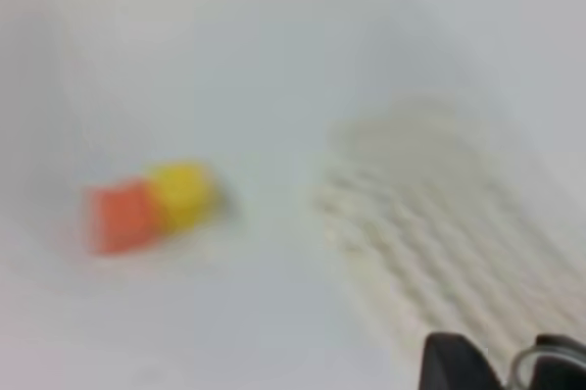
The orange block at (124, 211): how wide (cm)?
4.6 centimetres

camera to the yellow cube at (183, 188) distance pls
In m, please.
0.426 metres

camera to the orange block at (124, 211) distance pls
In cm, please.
41.0 centimetres

